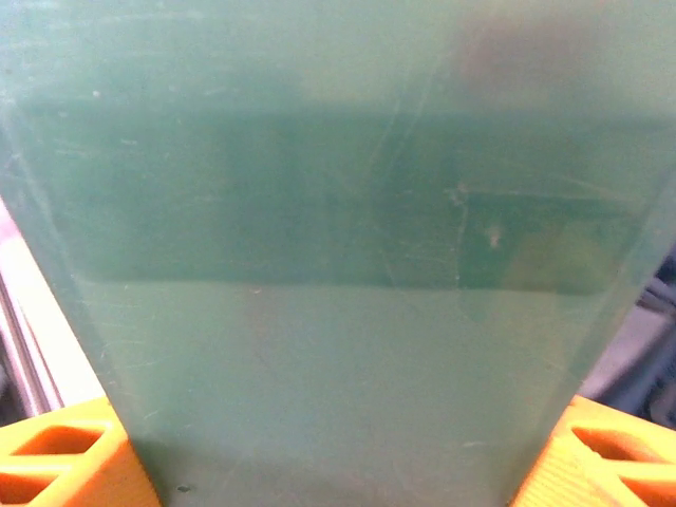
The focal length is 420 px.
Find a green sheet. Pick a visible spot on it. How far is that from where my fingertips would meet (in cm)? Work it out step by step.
Where the fingertips would meet: at (338, 401), depth ≈ 9.4 cm
Green sheet: at (338, 264), depth ≈ 5.2 cm
Ahead = object depth - fingertip depth = 5.2 - 9.4 = -4.2 cm
Right of the fingertips ≈ 0.0 cm
Down from the fingertips ≈ -3.2 cm
Straight-line distance = sqrt(ahead^2 + right^2 + down^2) = sqrt((-4.2)^2 + 0.0^2 + (-3.2)^2) = 5.3 cm
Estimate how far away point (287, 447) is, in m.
0.069
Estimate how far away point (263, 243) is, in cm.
5.1
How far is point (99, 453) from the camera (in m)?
0.066
